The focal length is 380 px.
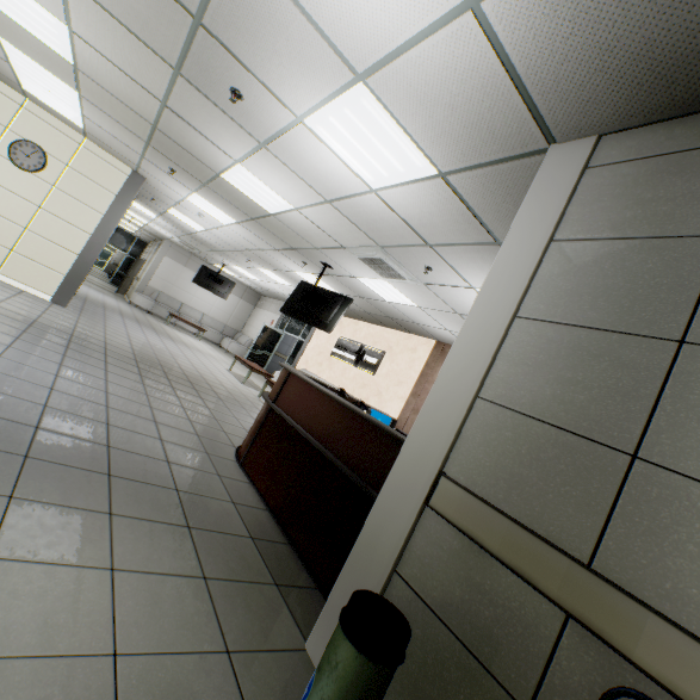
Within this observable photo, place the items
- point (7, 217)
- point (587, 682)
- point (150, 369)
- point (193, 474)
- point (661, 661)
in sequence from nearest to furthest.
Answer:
point (661, 661)
point (587, 682)
point (193, 474)
point (150, 369)
point (7, 217)

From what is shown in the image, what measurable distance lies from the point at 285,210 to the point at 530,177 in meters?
4.12

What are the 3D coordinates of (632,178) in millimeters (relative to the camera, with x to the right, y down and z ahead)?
(1447, -882, 1899)

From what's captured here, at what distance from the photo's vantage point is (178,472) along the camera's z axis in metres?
3.38

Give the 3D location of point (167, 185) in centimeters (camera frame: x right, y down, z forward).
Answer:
(-388, -352, 810)

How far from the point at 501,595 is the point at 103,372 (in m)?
5.28

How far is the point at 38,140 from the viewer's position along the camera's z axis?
7412 mm

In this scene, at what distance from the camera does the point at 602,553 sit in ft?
4.50

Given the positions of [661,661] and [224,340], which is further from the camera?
[224,340]

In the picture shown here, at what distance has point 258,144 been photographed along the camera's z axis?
4.32 meters

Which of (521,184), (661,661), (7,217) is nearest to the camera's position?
(661,661)

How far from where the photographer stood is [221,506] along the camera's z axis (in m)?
3.18

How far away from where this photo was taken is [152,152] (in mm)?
6489

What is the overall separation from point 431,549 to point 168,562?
149 centimetres

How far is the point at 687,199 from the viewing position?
5.45 ft

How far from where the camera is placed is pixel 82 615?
5.42 feet

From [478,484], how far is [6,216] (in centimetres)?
969

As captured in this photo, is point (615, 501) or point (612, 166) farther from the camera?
point (612, 166)

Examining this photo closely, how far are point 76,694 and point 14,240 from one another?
9007 millimetres

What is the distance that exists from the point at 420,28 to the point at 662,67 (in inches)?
47.8

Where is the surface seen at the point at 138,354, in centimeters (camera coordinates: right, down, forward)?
(-401, 7, 736)

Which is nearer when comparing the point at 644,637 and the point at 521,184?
the point at 644,637

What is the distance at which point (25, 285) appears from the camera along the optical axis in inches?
306
